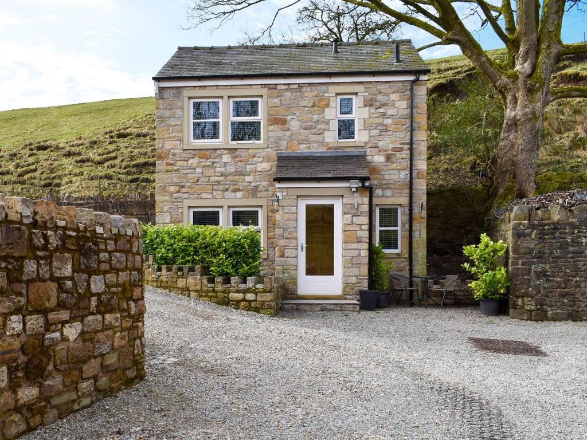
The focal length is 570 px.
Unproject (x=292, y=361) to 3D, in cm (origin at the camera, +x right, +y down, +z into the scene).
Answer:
(-2, 170, 680)

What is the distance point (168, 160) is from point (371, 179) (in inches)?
198

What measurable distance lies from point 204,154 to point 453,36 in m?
7.44

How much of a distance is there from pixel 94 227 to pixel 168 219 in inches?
370

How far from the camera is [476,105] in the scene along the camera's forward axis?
17.1 meters

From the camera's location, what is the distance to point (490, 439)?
4.38 metres

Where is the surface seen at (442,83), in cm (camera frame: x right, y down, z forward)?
(732, -670, 2777)

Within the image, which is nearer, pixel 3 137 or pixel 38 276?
pixel 38 276

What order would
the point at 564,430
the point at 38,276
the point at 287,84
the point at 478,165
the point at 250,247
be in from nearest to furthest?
the point at 38,276
the point at 564,430
the point at 250,247
the point at 287,84
the point at 478,165

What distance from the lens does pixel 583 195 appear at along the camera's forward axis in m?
11.0

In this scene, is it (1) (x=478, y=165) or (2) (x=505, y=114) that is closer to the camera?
(2) (x=505, y=114)

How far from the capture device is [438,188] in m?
17.6

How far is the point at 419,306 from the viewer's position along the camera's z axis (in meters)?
13.5

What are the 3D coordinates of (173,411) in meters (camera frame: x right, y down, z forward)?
(-1.00, 1.61, 4.75)

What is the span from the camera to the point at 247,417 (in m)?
4.76

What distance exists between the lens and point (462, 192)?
17281 millimetres

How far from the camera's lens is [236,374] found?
608cm

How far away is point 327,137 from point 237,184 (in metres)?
2.48

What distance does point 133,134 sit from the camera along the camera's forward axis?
3275 centimetres

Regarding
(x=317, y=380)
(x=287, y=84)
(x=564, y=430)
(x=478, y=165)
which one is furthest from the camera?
(x=478, y=165)

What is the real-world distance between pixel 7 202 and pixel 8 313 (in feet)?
2.37

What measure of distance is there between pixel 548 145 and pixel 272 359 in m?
17.2

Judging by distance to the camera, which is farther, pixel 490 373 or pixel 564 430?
pixel 490 373
